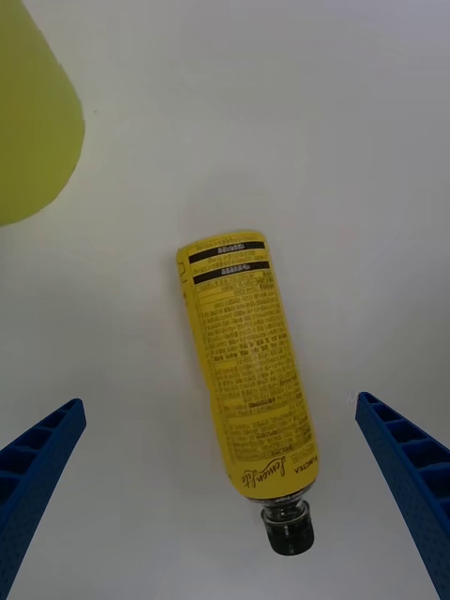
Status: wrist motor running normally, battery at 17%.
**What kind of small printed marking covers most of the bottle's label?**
Text

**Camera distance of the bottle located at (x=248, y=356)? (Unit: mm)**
218 mm

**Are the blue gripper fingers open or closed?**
Open

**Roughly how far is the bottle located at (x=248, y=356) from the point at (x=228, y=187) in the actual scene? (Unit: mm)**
141 mm

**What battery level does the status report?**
17%

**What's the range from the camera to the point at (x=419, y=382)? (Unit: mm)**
260 mm

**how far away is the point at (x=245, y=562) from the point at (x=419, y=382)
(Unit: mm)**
183 mm

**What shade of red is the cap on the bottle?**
It's black, not red

